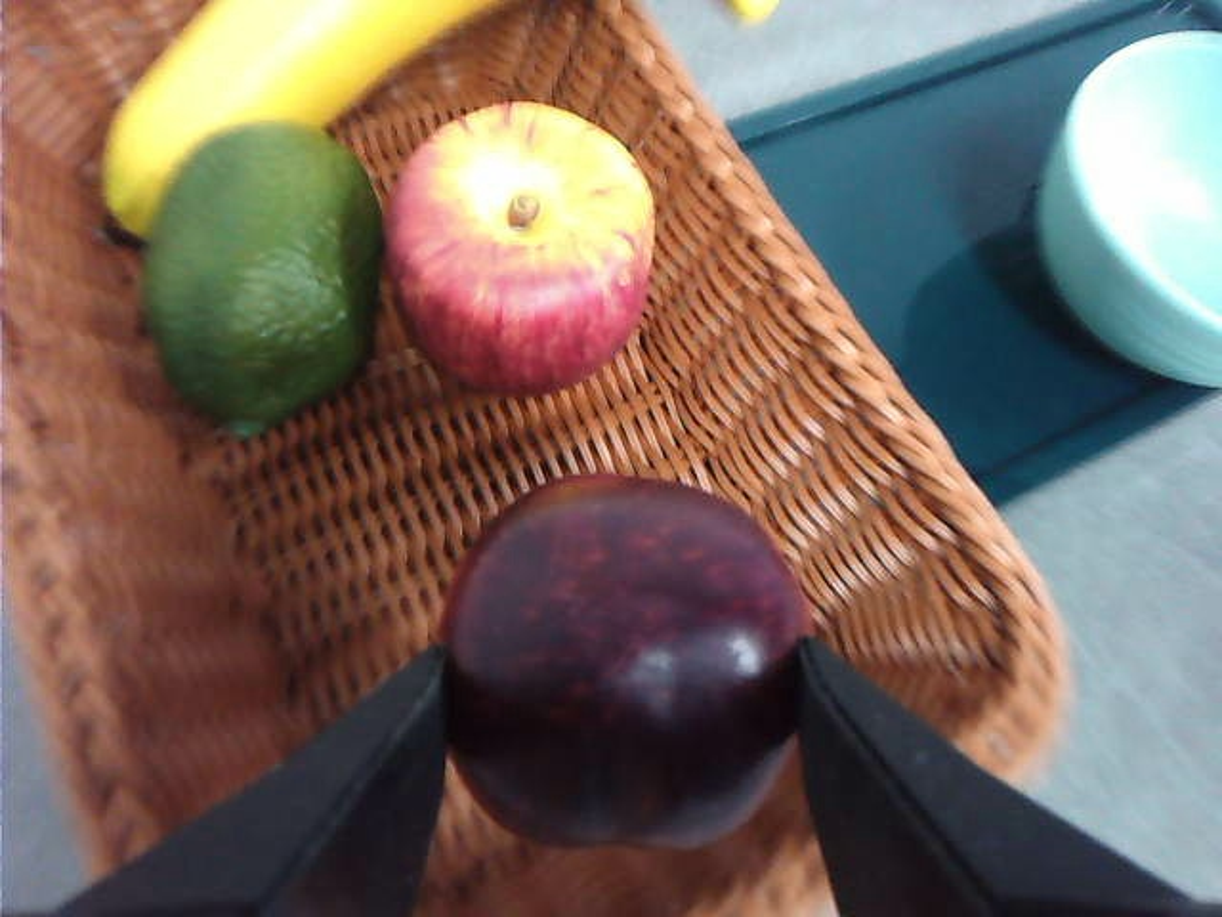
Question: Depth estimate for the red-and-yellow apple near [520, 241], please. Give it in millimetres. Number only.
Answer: 207

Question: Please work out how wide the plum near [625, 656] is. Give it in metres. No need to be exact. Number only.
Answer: 0.05

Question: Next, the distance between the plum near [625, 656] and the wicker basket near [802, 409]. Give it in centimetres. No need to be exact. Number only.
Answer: 14

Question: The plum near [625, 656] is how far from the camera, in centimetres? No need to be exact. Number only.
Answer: 11

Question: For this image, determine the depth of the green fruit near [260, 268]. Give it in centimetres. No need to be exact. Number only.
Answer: 21

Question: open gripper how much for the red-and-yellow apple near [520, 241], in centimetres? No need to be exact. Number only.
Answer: 6

